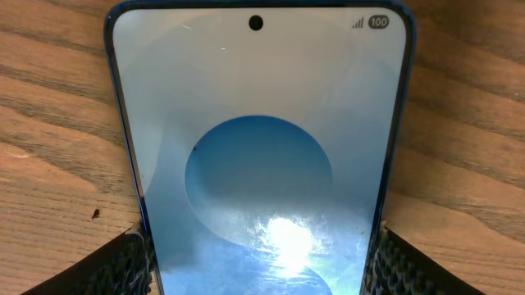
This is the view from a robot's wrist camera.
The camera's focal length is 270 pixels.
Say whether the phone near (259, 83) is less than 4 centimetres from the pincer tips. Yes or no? no
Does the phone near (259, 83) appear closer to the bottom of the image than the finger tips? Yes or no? no
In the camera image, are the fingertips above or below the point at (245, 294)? above
